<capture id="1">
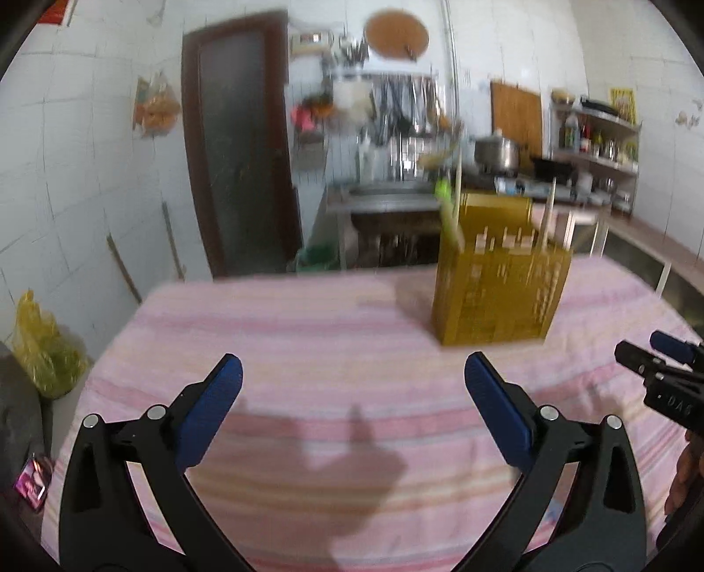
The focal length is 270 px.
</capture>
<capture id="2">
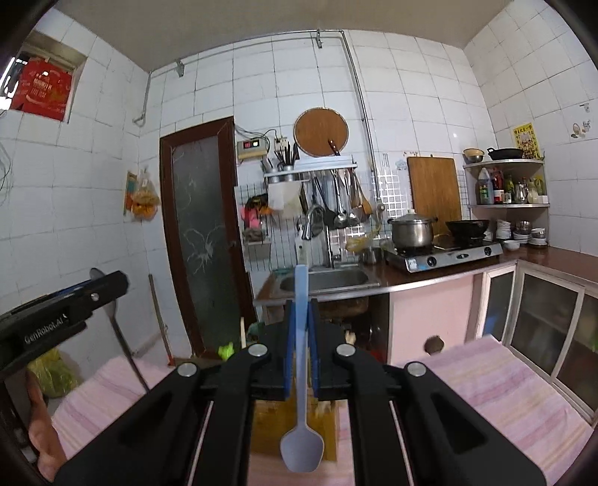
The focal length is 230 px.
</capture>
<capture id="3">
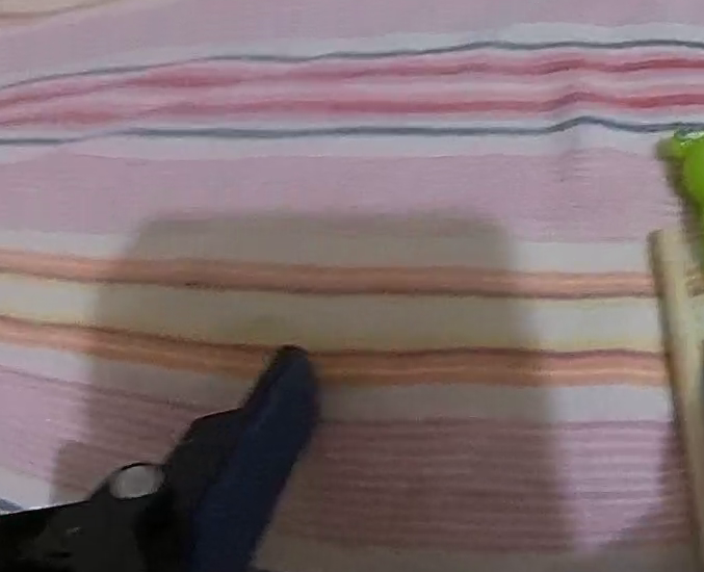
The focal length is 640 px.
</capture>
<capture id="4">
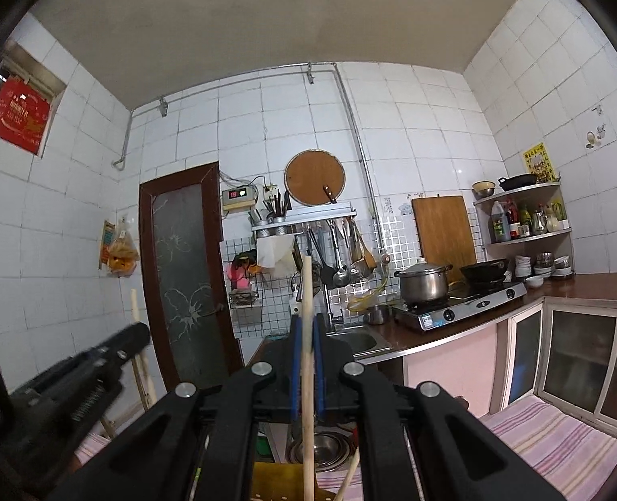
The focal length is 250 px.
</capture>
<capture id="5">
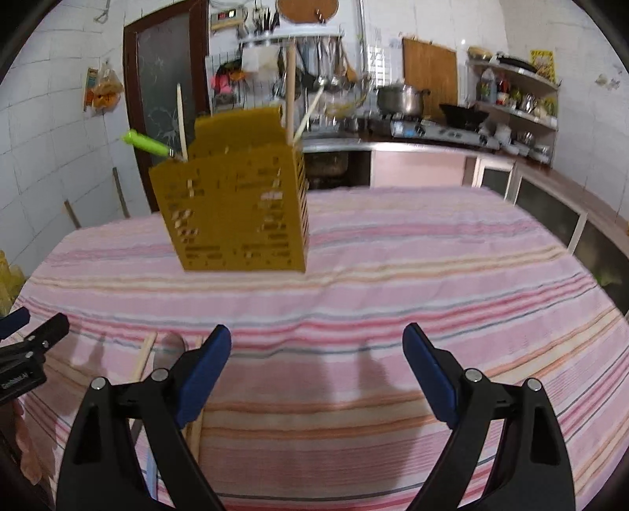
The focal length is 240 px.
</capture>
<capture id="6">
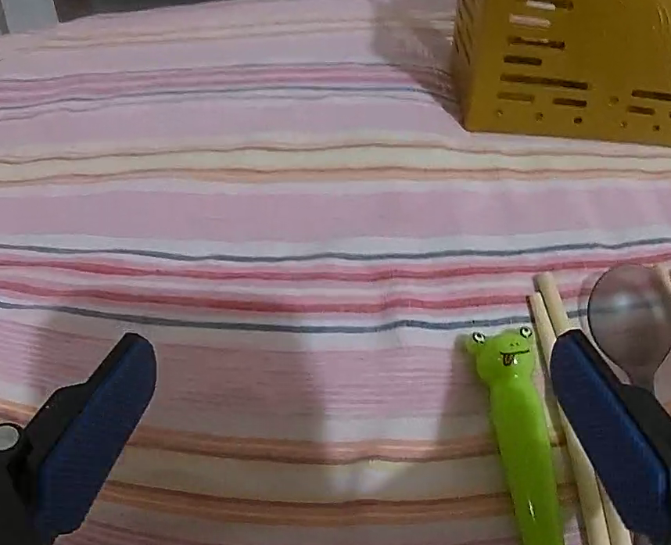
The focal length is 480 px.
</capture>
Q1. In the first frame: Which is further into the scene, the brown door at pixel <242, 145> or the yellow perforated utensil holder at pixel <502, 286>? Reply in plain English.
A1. The brown door is the more distant one.

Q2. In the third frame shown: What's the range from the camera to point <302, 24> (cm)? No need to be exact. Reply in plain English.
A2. 19 centimetres from the camera.

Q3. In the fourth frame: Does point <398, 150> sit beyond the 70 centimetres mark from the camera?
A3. yep

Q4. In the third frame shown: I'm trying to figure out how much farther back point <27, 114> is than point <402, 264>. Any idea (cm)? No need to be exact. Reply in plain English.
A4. Approximately 6 centimetres.

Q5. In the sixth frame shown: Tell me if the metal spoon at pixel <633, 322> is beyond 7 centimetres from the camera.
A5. yep

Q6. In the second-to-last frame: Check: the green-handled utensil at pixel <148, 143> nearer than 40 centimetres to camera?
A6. yep

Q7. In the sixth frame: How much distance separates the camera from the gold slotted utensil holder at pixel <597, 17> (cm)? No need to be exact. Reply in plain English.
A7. Depth: 18 centimetres.

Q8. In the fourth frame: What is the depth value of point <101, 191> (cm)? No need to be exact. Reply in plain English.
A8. It's about 128 centimetres away.

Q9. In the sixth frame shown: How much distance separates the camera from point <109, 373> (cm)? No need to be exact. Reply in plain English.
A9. 9 centimetres.

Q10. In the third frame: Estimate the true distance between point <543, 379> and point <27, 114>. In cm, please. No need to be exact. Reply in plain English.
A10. The distance is about 19 centimetres.

